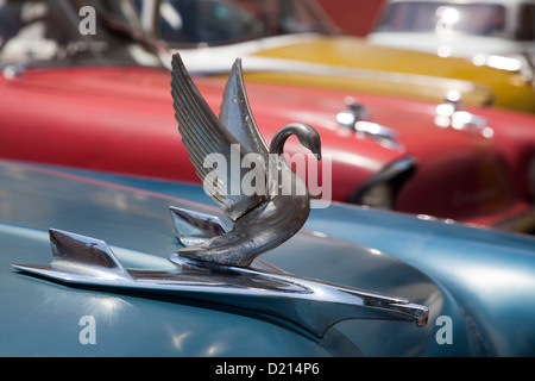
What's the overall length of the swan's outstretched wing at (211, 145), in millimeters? It's about 143 millimeters long.
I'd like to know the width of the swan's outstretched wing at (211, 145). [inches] Somewhere near 1.9 inches.
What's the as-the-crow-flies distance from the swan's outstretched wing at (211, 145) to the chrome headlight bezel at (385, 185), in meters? The distance is about 0.878 meters.
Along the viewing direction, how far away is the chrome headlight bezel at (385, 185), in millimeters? Around 1859 millimeters.
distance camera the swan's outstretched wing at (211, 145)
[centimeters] Around 101.2 centimeters.
